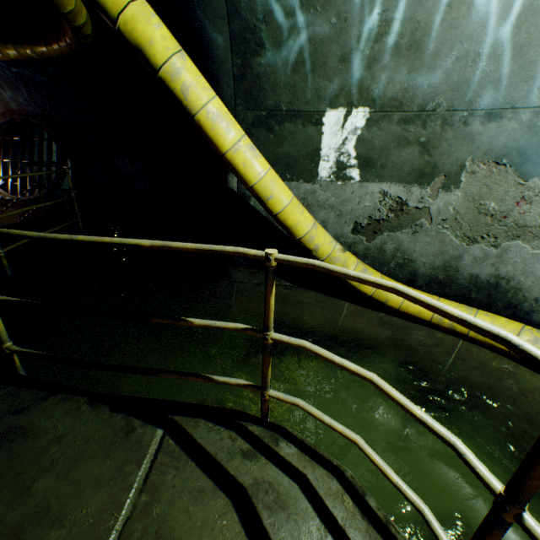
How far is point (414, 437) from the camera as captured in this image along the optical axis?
286 cm

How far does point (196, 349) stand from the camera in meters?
3.97

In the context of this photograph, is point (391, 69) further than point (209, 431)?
Yes

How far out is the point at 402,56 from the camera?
3141 millimetres

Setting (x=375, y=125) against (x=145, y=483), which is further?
(x=375, y=125)

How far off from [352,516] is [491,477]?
32.4 inches

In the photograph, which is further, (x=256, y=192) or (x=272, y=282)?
(x=256, y=192)

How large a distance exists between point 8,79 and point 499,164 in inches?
465

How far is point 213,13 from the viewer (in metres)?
3.11

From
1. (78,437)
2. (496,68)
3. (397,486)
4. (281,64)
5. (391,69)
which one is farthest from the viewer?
(281,64)

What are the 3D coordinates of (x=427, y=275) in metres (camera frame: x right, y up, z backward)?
(2.42, -0.08, -4.15)

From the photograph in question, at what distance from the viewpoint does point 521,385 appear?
10.4 feet

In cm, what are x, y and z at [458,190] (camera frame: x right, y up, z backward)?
(250, 106, -358)

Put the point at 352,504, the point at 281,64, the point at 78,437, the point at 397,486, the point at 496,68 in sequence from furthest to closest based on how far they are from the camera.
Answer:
the point at 281,64 > the point at 496,68 > the point at 78,437 > the point at 352,504 > the point at 397,486

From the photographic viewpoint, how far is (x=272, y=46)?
3.33 metres

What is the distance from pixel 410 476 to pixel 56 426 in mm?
2946

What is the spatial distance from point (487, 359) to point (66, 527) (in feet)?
14.4

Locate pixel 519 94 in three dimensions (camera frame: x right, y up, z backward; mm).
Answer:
(2664, 1871, -2885)

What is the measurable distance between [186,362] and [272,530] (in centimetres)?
265

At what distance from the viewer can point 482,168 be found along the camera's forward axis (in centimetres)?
335

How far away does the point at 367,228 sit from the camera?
14.1 ft

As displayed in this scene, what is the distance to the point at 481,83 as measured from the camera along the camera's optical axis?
9.87 ft

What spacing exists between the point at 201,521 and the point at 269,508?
0.35m
